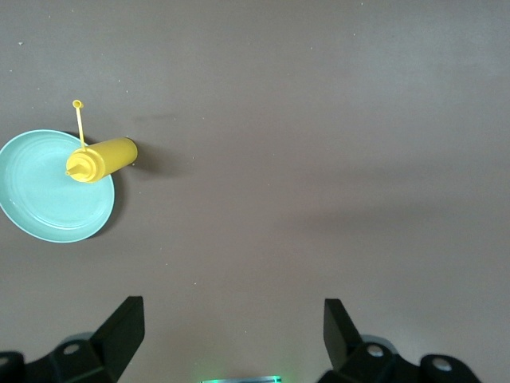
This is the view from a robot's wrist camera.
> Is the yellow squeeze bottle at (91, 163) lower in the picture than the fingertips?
Nope.
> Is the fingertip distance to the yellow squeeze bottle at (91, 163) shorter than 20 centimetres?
Nope.
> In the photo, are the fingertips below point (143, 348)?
Nope.
